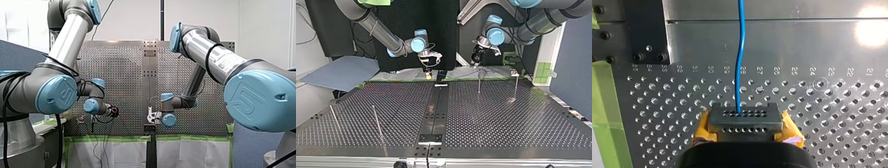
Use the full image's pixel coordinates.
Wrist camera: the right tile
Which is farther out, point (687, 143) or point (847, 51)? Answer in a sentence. Comparing point (847, 51) and point (687, 143), the more distant object is point (687, 143).
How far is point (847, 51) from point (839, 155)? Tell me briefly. distance from point (847, 51) to point (839, 155) is roughly 133 millimetres
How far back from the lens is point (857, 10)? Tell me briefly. The scene depth at point (857, 10) is 214 millimetres.
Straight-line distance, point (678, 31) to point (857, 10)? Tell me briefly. The distance separating point (678, 31) and point (857, 10) is roughly 193 millimetres.
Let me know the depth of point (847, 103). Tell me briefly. Judging by eye, point (847, 103) is 246 millimetres from the camera.
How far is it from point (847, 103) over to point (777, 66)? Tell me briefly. Going straight from point (847, 103) to point (777, 66) covers 93 millimetres.
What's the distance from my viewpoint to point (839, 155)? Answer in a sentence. From the viewpoint of this photo, point (839, 155) is 270 millimetres away.
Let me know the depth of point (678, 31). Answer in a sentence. From the viewpoint of this photo, point (678, 31) is 246 millimetres away.
